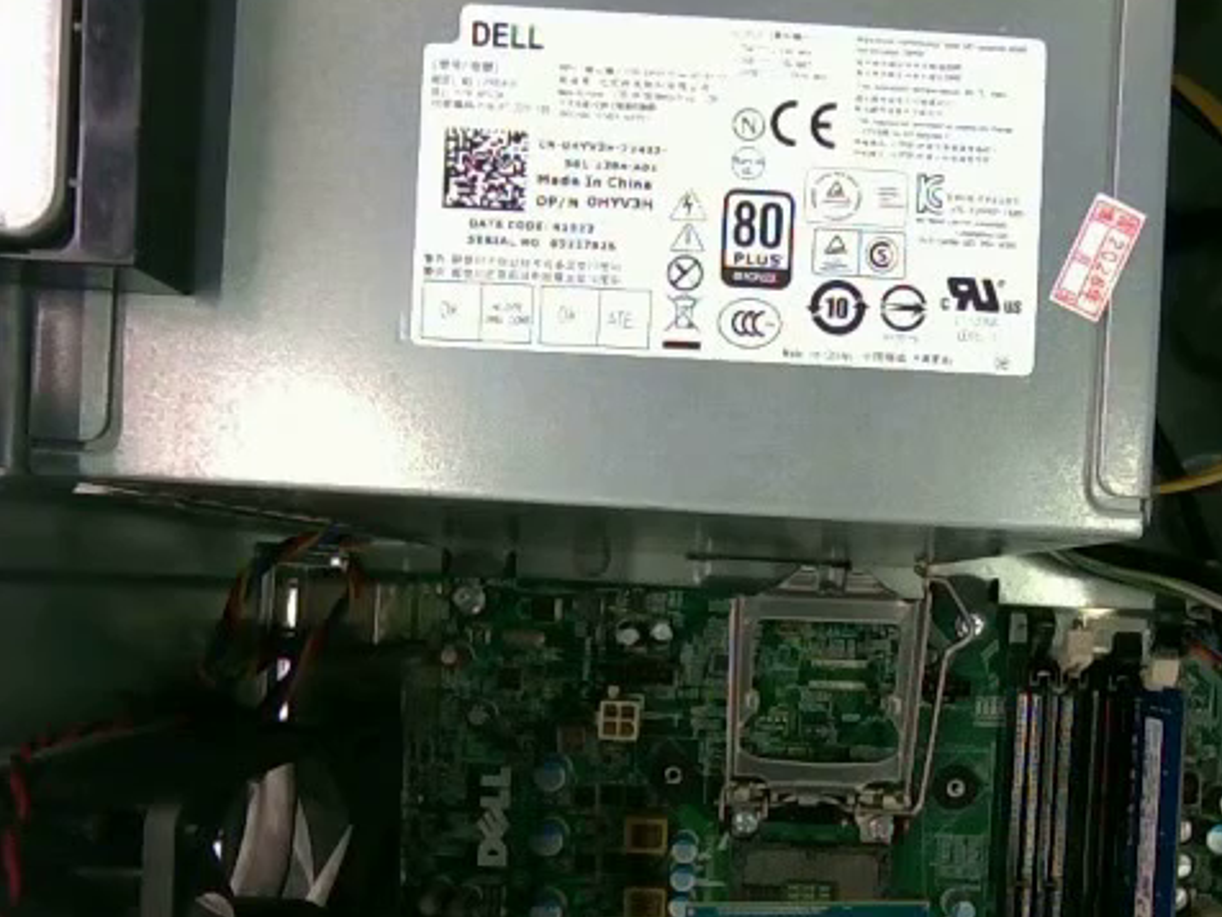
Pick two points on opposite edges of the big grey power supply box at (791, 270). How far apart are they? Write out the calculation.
Physical size ≈ 11.7 cm
Edges: (222, 270), (1159, 270)
Size in pixels = 1159 - 222 = 937 px
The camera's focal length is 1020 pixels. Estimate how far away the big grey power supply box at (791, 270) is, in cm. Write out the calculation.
Distance = focal length × physical size / size in pixels = 1020 × 11.7 / 937 = 12.7 cm
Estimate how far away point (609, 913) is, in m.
0.27
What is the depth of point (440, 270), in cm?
12.5
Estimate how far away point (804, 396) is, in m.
0.13
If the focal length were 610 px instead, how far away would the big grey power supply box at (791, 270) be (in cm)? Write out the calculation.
Distance = focal length × physical size / size in pixels = 610 × 11.7 / 937 = 7.6 cm
